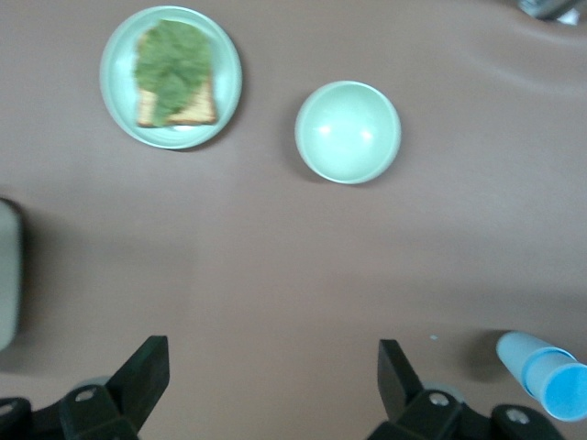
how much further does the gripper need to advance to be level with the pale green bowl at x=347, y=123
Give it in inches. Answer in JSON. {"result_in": 15}
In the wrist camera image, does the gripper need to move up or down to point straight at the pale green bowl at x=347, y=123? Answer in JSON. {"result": "up"}
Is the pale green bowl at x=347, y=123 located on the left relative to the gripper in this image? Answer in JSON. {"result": false}
